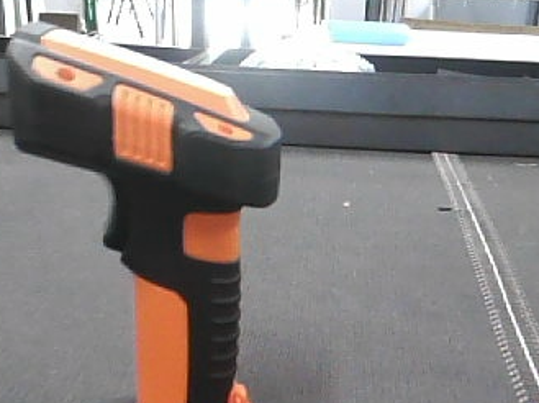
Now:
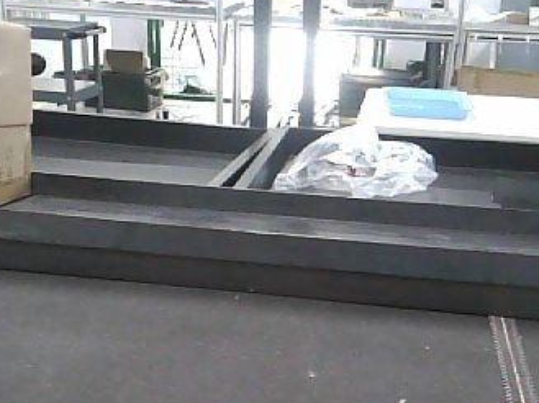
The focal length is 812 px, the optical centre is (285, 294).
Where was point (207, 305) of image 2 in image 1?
hidden
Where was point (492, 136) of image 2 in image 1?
[432, 54]
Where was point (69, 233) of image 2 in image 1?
out of view
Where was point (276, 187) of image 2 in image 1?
hidden
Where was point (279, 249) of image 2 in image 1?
hidden
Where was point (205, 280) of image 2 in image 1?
hidden
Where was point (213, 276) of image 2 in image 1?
hidden
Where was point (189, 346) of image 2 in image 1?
hidden
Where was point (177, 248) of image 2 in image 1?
hidden
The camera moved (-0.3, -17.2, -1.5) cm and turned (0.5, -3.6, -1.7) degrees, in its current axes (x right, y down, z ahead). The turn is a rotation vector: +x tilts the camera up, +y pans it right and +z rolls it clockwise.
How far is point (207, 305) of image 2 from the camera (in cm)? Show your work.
In image 1: hidden, so can't triangulate
Depth ≈ 92.3 cm
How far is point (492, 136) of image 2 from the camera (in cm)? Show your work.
In image 1: (432, 54)
Lens distortion: small
Without the rotation = (432, 54) rotated by (-0.5, 3.6, 1.7) degrees = (492, 64)
Parallax in y = 64 - 136 = -72 px
Pixels from centre = 64 - 294 = -230 px
Depth = (focal length * move down - pixels from centre * move ahead) / parallax = (812 * (-17.2) - (-230) * (-1.5)) / (-72) = (-13966.4 - 345) / (-72) = -14311.4 / (-72) = 198.8 cm
